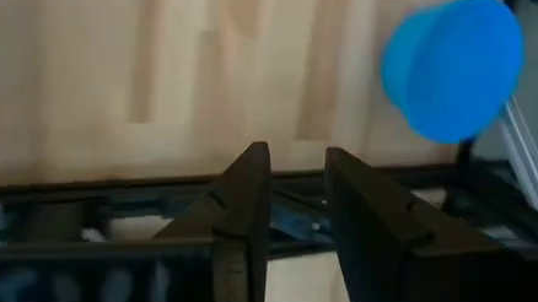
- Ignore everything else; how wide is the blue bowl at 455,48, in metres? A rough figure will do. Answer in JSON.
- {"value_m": 0.12}
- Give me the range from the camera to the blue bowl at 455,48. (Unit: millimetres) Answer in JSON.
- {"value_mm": 343}
